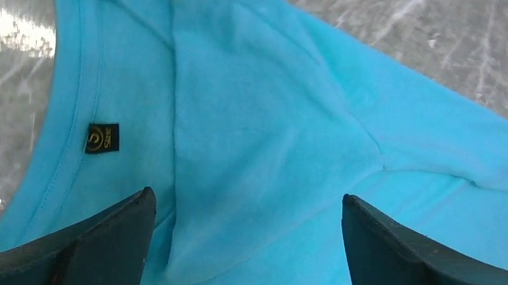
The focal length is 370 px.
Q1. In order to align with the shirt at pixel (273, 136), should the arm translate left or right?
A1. right

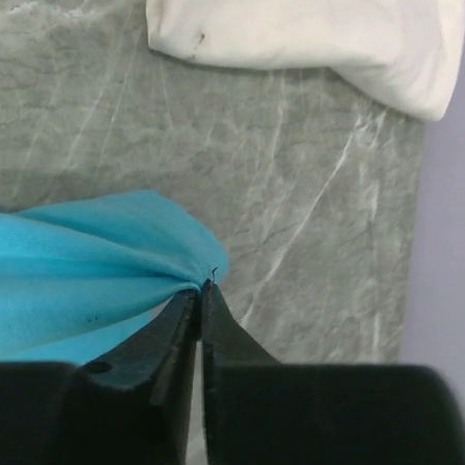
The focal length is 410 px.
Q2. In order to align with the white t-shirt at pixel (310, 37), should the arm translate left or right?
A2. right

